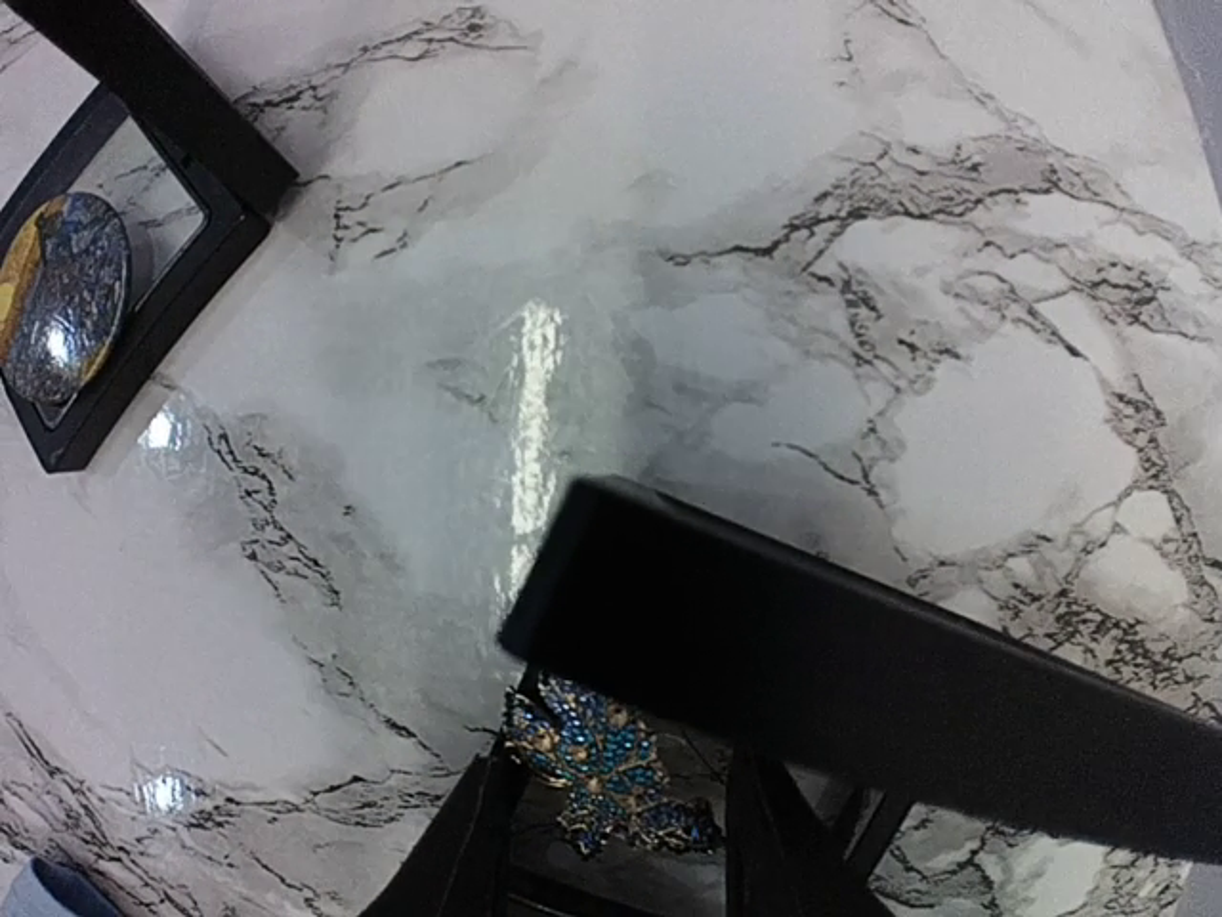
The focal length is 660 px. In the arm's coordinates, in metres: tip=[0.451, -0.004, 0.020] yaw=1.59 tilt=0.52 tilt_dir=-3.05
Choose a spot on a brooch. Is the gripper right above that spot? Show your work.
Brooch: pixel (579, 740)
Where the gripper would land: (602, 784)
Offset right in the image ~ -0.003 m
Offset up in the image ~ 0.008 m
Image right, in the arm's axes = (cos(yaw), sin(yaw)) = (cos(1.59), sin(1.59)) = (-0.019, 1.000)
Image up, in the arm's axes = (-sin(yaw), cos(yaw)) = (-1.000, -0.019)
Move = offset right * image right + offset up * image up = -0.003 * (-0.019, 1.000) + 0.008 * (-1.000, -0.019) = (-0.008, -0.003) m
Target = tip + move = (0.451, -0.004) + (-0.008, -0.003) = (0.443, -0.007) m
Distance to move = sqrt((-0.008)**2 + (-0.003)**2) = 0.009 m
Lined up (within 0.02 m)? 0.009 < 0.02, so yes
